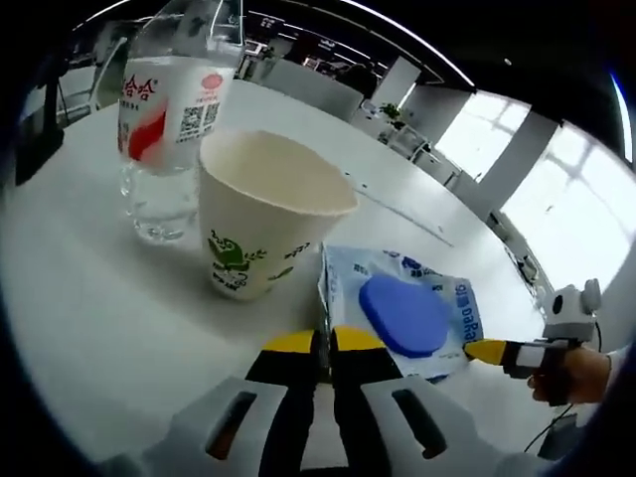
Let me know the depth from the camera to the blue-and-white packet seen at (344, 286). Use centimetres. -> Approx. 15.5 centimetres.
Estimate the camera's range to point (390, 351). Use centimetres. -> Approx. 13.2 centimetres.
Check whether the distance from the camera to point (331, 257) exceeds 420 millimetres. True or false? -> False.
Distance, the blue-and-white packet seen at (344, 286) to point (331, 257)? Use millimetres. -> Approx. 26 millimetres.
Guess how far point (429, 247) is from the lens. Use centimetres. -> Approx. 30.0 centimetres.
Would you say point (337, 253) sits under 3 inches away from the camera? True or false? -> False.
